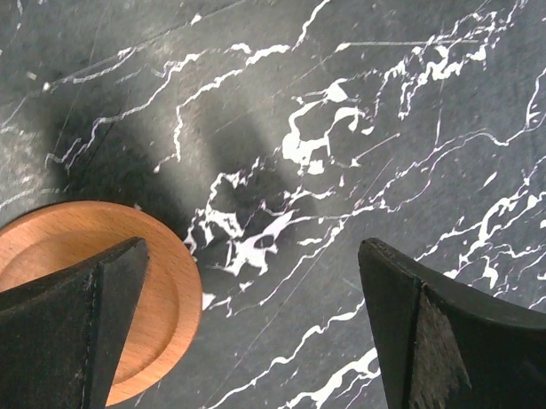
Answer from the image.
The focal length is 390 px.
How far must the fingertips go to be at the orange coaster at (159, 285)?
43 mm.

